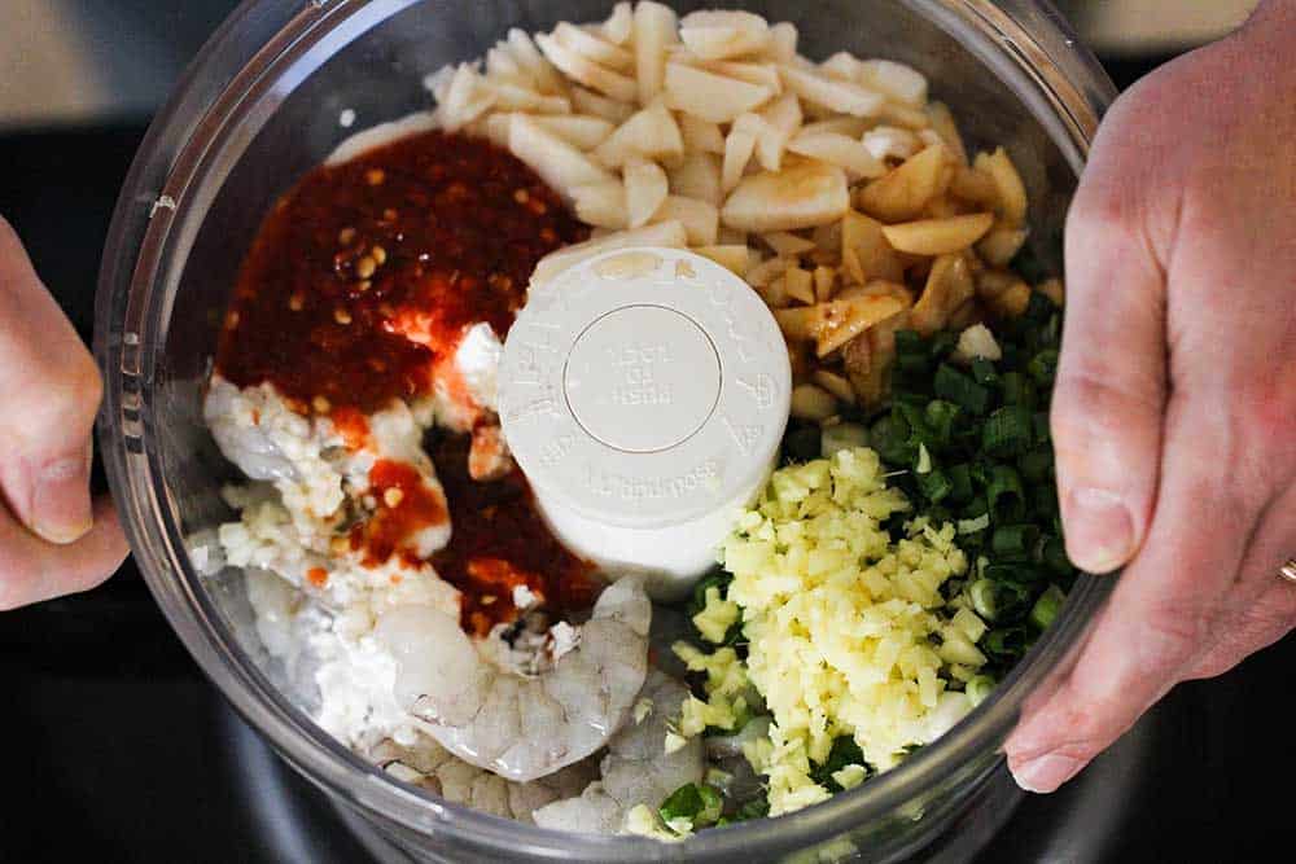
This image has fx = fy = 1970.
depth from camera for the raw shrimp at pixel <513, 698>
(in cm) About 38.5 centimetres
